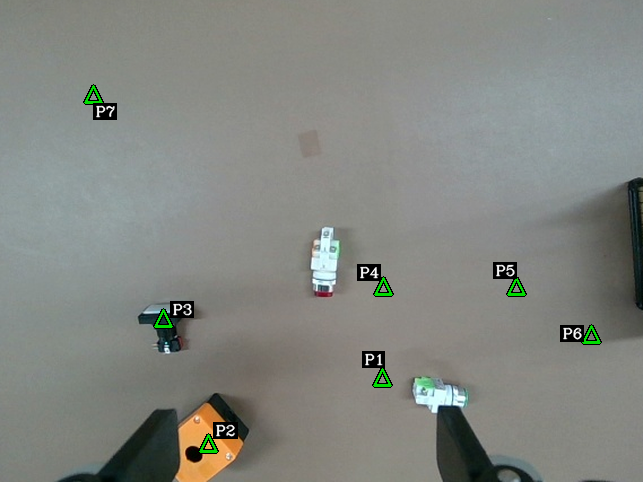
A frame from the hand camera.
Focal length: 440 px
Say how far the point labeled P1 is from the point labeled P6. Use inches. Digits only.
10.3
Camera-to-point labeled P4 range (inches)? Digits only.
21.3
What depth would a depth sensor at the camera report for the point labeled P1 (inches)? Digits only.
21.7
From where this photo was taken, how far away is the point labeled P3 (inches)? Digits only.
21.2
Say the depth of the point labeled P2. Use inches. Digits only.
20.2
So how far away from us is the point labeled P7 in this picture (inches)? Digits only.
21.9
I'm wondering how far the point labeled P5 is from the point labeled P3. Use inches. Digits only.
17.1
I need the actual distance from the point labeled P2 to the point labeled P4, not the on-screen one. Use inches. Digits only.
11.0
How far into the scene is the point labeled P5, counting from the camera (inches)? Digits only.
20.6
